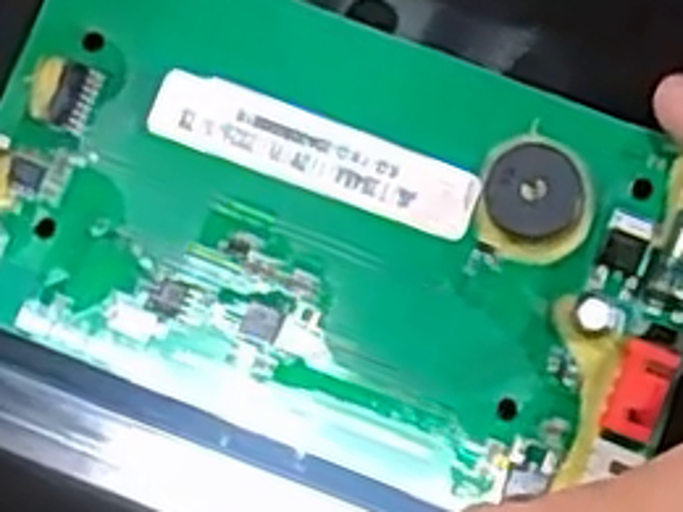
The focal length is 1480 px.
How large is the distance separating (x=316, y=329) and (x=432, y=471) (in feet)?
0.09

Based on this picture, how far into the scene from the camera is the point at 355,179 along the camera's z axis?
214 millimetres

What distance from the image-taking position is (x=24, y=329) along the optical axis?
221 mm

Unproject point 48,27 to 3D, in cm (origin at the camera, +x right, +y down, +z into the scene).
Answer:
(-4.3, -3.4, 22.5)

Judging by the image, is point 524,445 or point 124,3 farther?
point 124,3

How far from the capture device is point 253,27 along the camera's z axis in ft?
0.74

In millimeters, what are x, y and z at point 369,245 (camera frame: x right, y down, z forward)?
(4, -2, 213)

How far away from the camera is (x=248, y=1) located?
0.23 meters

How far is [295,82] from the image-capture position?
222 mm

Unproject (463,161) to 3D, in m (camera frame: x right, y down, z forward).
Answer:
(0.018, -0.014, 0.212)

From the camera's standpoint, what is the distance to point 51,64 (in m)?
0.22

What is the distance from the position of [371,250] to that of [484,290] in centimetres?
1.7

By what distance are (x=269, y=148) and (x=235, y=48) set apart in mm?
17

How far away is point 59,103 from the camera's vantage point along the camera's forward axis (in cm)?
22.3

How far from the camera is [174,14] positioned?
225mm

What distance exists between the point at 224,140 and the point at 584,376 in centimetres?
6.3

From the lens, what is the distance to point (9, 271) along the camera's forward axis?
221 mm

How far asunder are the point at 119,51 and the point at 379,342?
58mm
